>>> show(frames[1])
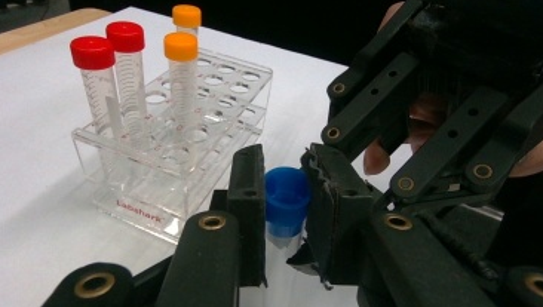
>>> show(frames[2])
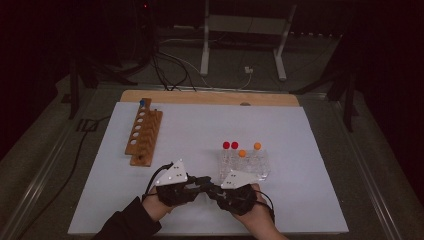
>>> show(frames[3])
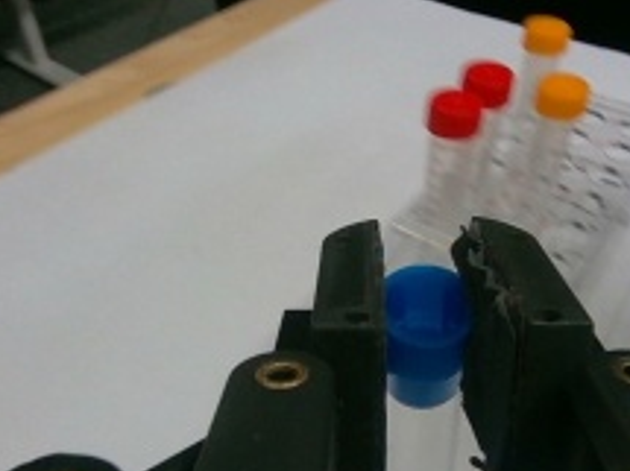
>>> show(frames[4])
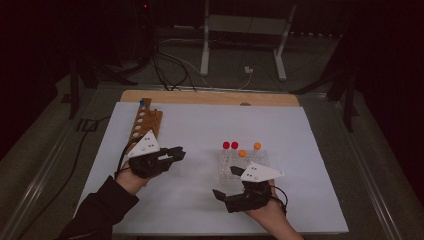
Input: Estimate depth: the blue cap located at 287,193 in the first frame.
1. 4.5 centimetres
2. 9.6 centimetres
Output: 2
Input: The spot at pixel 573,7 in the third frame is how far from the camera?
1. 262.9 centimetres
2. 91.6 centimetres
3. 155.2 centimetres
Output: 2
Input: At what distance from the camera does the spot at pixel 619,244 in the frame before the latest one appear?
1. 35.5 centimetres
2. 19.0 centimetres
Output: 1
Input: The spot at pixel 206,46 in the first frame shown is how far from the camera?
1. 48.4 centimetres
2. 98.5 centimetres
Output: 1
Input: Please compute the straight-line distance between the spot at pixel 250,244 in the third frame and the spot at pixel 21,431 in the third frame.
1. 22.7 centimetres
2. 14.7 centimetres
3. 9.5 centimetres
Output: 2
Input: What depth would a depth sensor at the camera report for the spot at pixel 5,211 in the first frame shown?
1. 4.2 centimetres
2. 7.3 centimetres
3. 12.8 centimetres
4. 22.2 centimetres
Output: 4
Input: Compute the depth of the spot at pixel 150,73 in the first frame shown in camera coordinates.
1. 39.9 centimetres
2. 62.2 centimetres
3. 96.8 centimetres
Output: 1
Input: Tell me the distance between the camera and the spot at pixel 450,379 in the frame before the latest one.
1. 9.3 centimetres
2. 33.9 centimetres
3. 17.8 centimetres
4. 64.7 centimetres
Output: 1
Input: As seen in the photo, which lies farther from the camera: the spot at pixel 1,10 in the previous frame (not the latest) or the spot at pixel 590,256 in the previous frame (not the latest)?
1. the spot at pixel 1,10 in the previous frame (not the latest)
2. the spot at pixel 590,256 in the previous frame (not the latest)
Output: 1
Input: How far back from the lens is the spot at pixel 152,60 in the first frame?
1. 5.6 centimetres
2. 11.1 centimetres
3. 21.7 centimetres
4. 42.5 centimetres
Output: 4
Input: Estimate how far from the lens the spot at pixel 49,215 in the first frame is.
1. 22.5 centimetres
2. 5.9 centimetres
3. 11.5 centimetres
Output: 1
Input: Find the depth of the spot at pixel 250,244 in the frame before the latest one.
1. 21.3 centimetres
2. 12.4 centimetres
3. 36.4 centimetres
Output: 3
